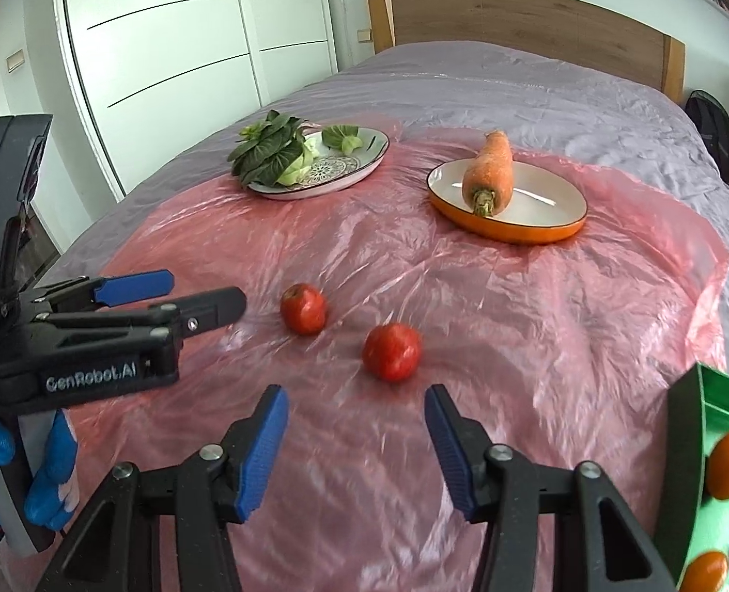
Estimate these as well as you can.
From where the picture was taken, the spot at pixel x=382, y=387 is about 0.171 m away.
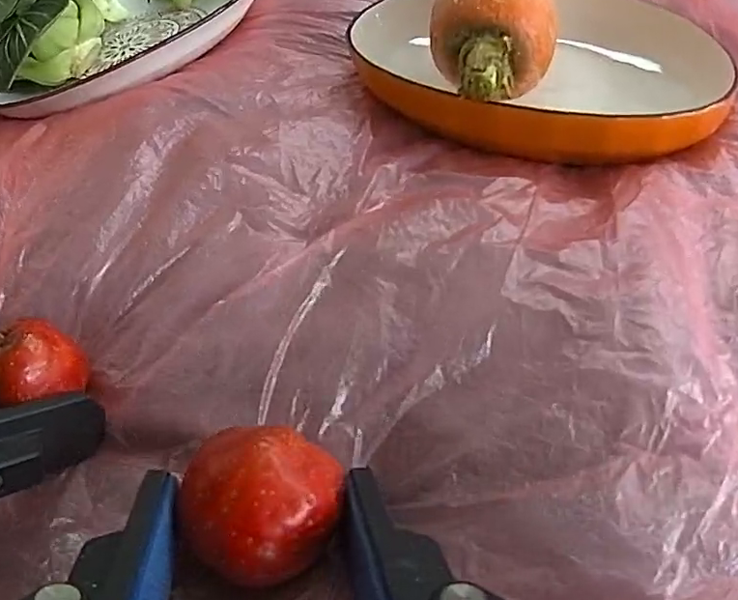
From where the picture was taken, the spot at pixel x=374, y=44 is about 0.232 m away.
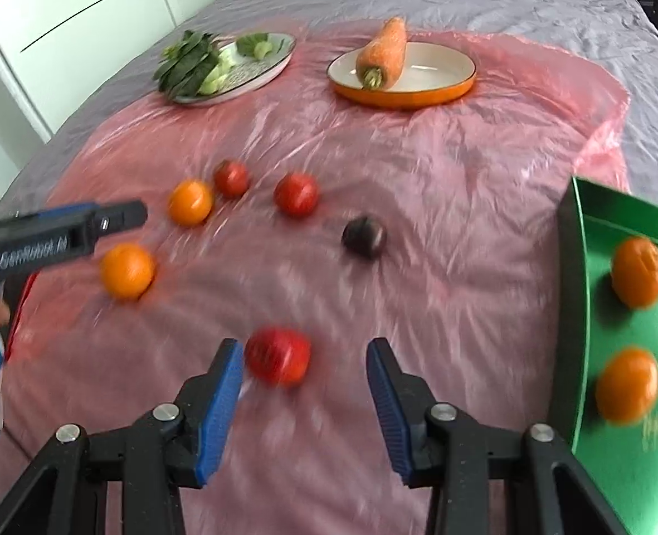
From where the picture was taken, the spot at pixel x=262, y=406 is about 0.174 m away.
